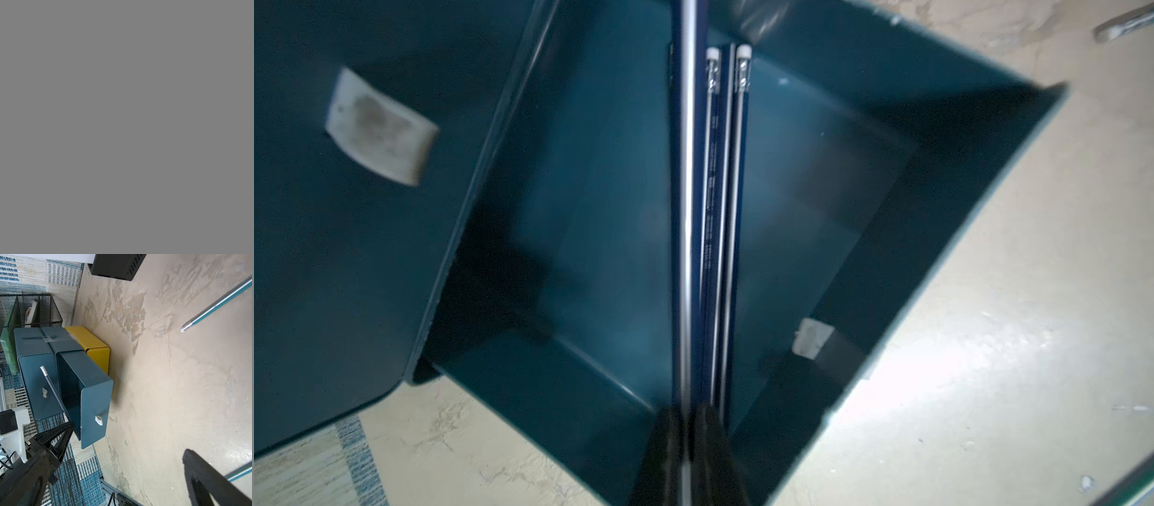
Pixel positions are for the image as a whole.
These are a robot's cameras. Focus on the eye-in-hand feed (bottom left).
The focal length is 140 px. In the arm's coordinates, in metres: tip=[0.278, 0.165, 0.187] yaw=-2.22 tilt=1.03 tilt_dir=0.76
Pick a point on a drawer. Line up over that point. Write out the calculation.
Drawer: pixel (95, 393)
Where the gripper would land: (233, 398)
Gap right in the image ≈ -0.177 m
Gap up in the image ≈ -0.039 m, after correcting for the viewing angle (in raw pixels, the point is above the landing spot)
Image right, in the arm's axes = (cos(yaw), sin(yaw)) = (cos(-2.22), sin(-2.22)) = (-0.605, -0.797)
Image up, in the arm's axes = (-sin(yaw), cos(yaw)) = (0.797, -0.605)
Move = gap right × image right + gap up × image up = -0.177 × (-0.605, -0.797) + (-0.039) × (0.797, -0.605) = (0.076, 0.165) m
Target = tip + move = (0.278, 0.165) + (0.076, 0.165) = (0.354, 0.330) m
Length of the move = √(0.076² + 0.165²) = 0.182 m
Already lined up (within 0.02 m)? 0.182 ≥ 0.02, so no
